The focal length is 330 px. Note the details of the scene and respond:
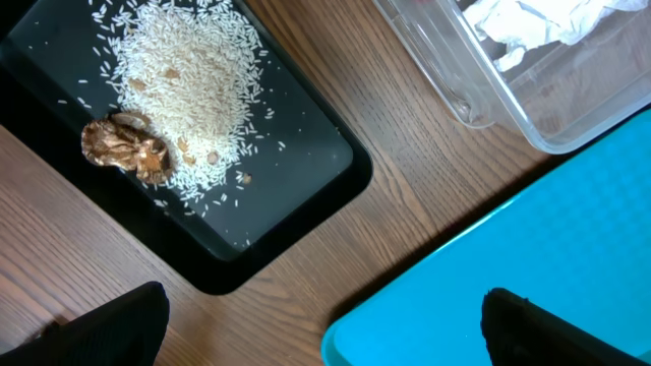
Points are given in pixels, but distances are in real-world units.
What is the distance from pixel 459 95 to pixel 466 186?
0.284 ft

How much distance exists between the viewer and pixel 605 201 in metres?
0.32

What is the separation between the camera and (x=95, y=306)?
13.10 inches

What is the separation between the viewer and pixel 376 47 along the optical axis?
26.3cm

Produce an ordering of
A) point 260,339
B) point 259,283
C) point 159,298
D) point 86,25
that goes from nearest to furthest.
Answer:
point 159,298 < point 86,25 < point 259,283 < point 260,339

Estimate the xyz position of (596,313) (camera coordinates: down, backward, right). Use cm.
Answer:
(14.4, -36.4, 30.0)

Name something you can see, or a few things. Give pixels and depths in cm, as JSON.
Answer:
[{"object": "black tray", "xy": [295, 193], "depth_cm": 30.0}]

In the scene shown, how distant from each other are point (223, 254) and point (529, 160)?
301mm

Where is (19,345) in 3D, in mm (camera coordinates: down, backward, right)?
(169, -344, -323)

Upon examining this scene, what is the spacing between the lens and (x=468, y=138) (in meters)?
0.29

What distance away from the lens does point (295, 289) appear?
0.34m

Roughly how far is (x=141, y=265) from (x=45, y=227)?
3.57 inches

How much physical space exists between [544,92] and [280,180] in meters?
0.24

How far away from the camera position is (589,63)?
0.886 ft

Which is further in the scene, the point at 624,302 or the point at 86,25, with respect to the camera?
the point at 624,302

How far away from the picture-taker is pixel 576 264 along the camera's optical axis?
341 mm

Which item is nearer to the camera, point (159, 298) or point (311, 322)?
point (159, 298)

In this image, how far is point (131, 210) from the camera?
0.935 ft
